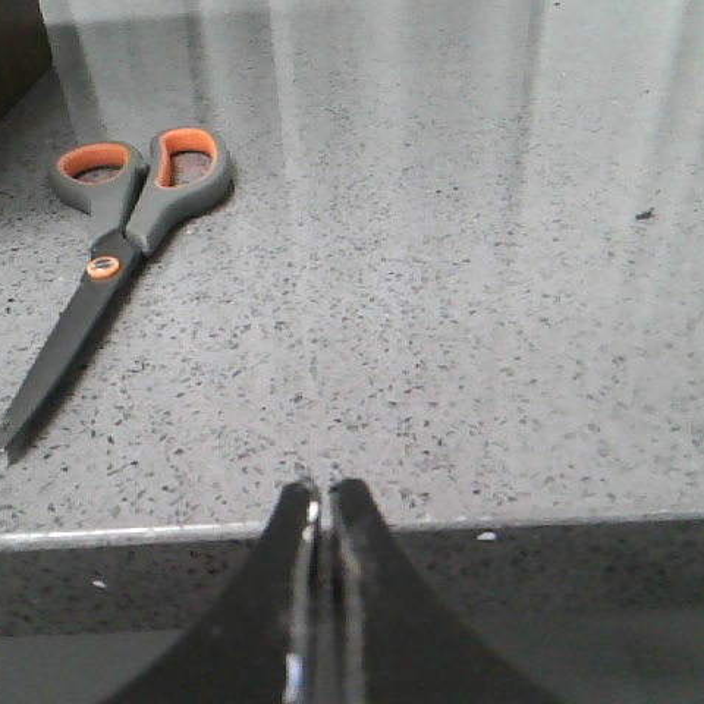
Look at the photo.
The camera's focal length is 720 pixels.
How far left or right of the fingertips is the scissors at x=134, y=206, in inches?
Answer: 2.9 in left to line up with the scissors at x=134, y=206.
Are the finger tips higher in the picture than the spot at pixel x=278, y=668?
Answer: Yes.
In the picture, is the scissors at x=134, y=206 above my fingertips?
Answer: Yes.
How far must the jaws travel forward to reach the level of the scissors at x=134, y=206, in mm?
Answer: 188 mm.
